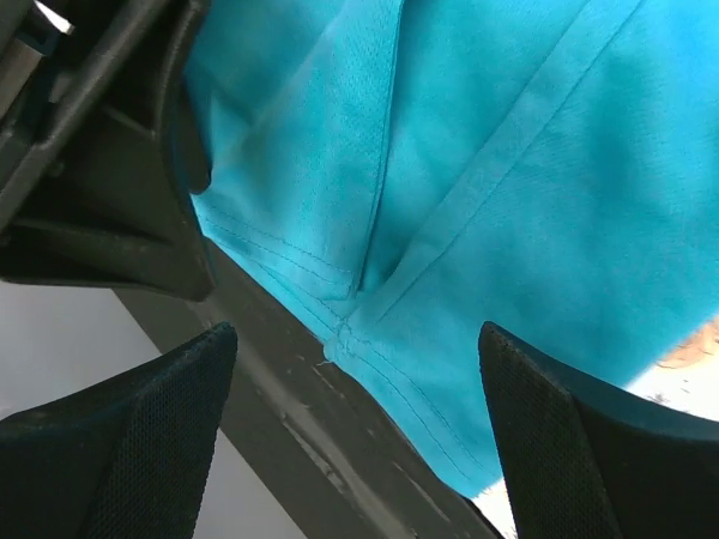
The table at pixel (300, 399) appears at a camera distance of 252 mm.
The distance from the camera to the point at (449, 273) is 163 mm.
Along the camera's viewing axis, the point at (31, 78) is 122 mm out.
